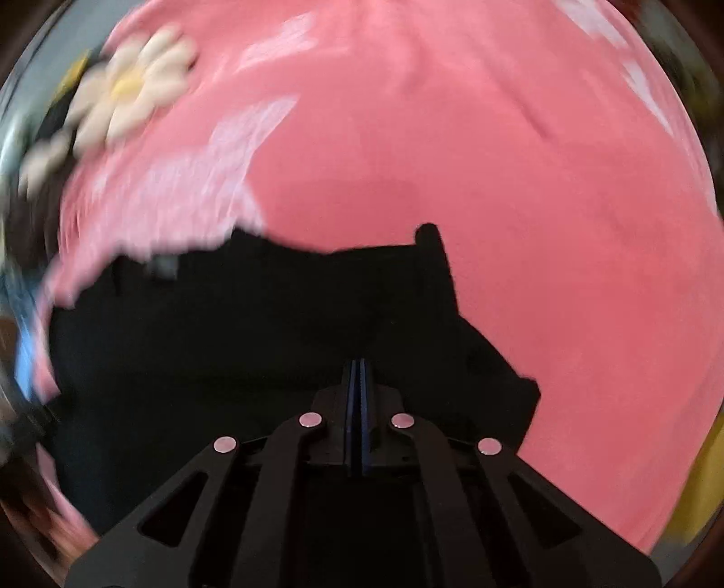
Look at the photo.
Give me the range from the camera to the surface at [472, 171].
16cm.

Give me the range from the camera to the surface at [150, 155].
24cm.

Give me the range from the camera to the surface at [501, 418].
10cm.

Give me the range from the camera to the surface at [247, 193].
16cm.

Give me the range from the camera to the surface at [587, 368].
10cm.

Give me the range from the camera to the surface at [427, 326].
12cm.

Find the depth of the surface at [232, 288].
13cm.

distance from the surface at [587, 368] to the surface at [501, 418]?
5cm.

